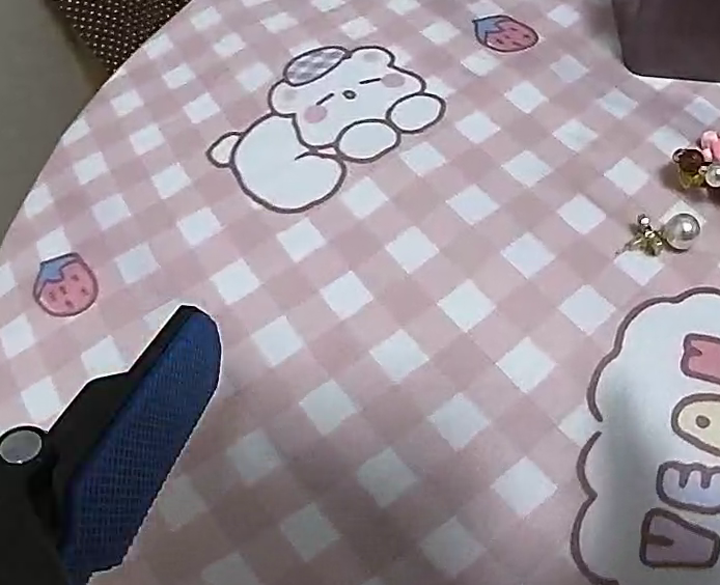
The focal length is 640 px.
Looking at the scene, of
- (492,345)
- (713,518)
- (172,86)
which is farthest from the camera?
(172,86)

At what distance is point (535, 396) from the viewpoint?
0.535ft

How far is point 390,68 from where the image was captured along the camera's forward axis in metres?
0.228

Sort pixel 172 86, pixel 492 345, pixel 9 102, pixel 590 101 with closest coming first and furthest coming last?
1. pixel 492 345
2. pixel 590 101
3. pixel 172 86
4. pixel 9 102

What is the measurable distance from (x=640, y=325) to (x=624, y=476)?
44 mm

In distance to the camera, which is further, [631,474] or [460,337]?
[460,337]

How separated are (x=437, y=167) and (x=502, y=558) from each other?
0.122 m

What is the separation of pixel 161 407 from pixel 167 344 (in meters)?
0.011

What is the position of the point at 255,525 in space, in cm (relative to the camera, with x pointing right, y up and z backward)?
(-2.8, -6.0, -15.4)

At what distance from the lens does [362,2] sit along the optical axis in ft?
0.820

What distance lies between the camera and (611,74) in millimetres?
216

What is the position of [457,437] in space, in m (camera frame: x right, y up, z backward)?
(0.023, -0.038, -0.161)

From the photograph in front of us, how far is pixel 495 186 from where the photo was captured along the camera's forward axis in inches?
7.75

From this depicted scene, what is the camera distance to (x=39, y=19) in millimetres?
766

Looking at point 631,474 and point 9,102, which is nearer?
point 631,474

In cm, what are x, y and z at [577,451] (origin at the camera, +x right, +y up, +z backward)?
(5.3, -4.3, -15.4)

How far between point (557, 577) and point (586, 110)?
0.156 m

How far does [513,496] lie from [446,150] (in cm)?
11.3

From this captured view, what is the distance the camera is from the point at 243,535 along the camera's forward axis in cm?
15.3

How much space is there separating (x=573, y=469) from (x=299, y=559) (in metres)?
0.071

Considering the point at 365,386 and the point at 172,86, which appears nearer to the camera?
the point at 365,386

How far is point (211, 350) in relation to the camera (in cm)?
12.0

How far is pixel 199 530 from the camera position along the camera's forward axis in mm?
155
